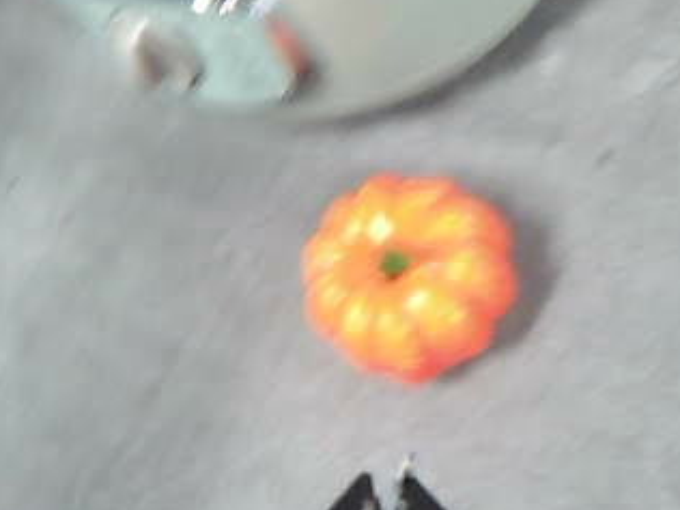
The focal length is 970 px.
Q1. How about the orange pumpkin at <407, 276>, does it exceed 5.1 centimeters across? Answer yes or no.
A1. yes

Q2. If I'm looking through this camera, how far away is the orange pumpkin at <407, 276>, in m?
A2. approx. 0.362 meters

